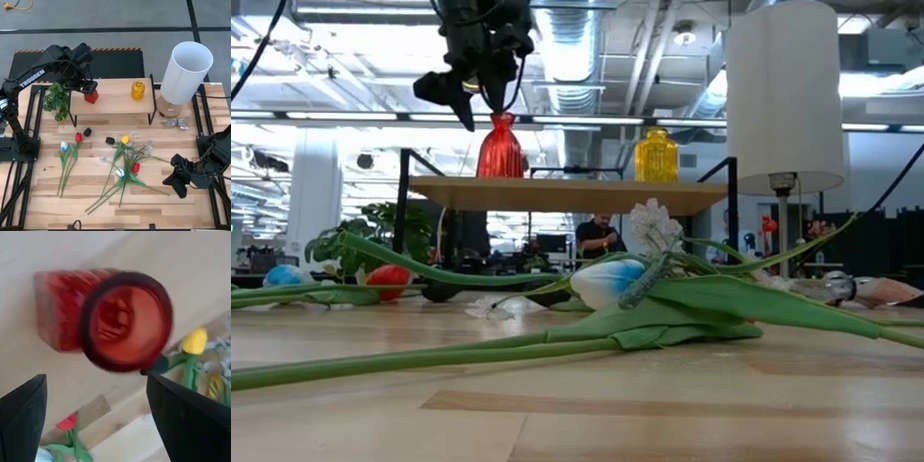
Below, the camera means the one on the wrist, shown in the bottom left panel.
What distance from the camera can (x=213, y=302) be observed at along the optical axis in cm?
23.2

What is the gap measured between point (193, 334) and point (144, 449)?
22.7cm

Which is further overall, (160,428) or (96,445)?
(96,445)

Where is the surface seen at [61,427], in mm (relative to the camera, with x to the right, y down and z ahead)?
(-81, 122, 340)

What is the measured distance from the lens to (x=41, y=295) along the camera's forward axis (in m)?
0.155

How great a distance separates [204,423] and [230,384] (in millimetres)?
343

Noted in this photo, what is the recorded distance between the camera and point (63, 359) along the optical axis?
0.189 m

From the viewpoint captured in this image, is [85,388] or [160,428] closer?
[160,428]

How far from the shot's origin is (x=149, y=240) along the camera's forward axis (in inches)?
7.56

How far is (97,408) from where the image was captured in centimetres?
38.3

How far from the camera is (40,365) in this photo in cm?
18.1

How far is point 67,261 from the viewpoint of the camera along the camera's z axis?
170 mm

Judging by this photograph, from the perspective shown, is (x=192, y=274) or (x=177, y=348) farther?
(x=177, y=348)

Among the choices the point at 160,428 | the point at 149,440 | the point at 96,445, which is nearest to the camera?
the point at 160,428

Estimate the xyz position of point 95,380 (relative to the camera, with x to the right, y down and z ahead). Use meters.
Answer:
(-0.019, 0.031, 0.206)

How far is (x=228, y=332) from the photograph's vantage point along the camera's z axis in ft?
1.453

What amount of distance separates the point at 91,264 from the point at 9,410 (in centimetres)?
14.1

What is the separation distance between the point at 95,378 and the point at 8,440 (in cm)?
14.8

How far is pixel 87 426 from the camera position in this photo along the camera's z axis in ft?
1.264

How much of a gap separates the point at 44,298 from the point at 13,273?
0.033 m

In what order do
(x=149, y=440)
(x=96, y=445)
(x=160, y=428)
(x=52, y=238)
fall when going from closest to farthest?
(x=160, y=428) < (x=52, y=238) < (x=96, y=445) < (x=149, y=440)

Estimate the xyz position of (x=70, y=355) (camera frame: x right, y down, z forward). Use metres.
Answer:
(-0.038, 0.007, 0.190)

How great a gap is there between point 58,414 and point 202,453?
0.151m
